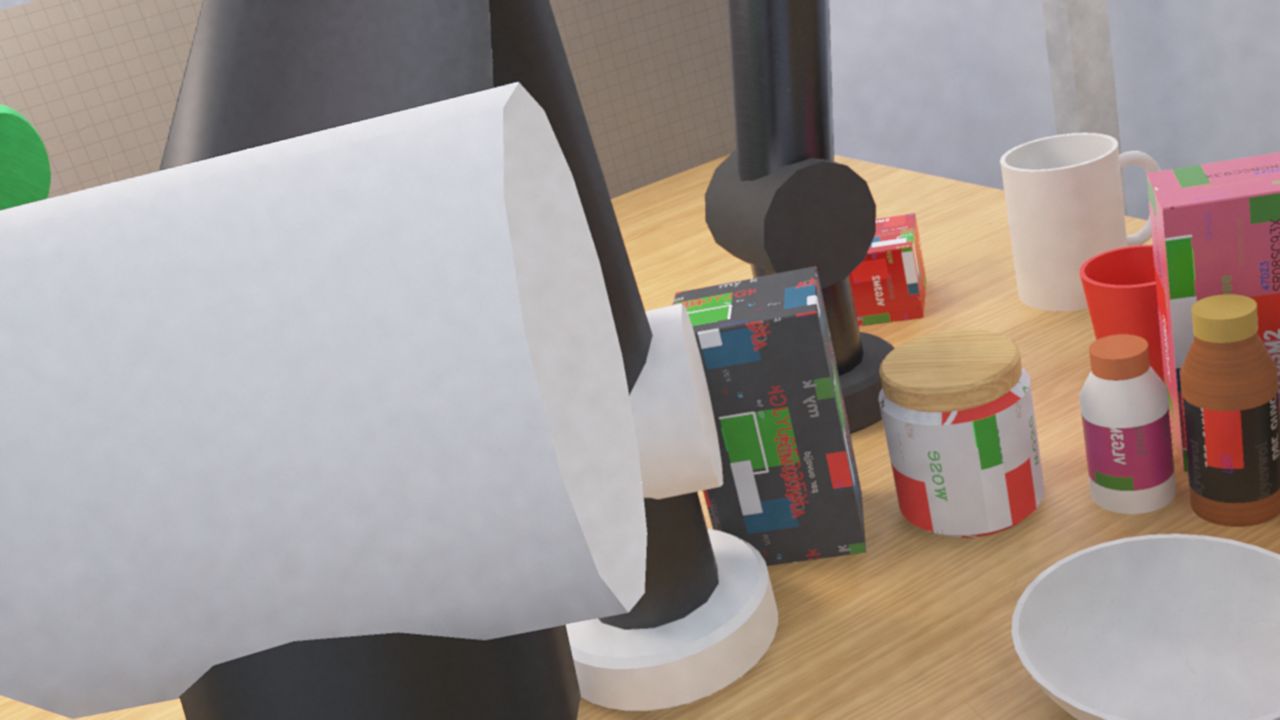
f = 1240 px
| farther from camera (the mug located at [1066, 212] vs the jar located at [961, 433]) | the mug |
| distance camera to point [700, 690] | 62.9 centimeters |
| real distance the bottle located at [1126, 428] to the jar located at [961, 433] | 8.8 centimeters |
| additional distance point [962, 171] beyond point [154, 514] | 315.2 centimeters |
